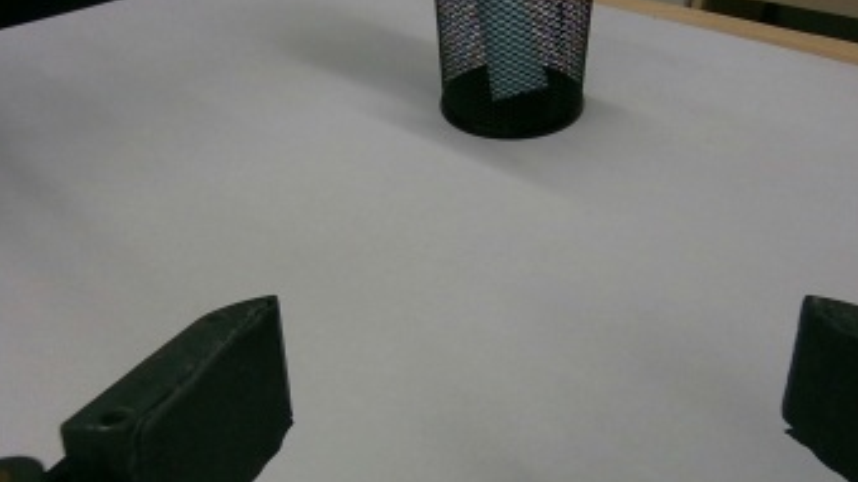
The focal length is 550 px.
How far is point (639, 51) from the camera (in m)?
0.370
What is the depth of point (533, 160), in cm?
27.9
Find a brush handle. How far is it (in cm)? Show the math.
Position in the image: (513, 31)
Endpoints: (484, 41), (533, 29)
Size in pixels = √((533 - 484)² + (41 - 29)²) = 50 px
True size ≈ 2.4 cm
Distance = focal length · true size / size in pixels = 550 · 2.4 / 50 = 26.4 cm
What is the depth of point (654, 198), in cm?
25.3
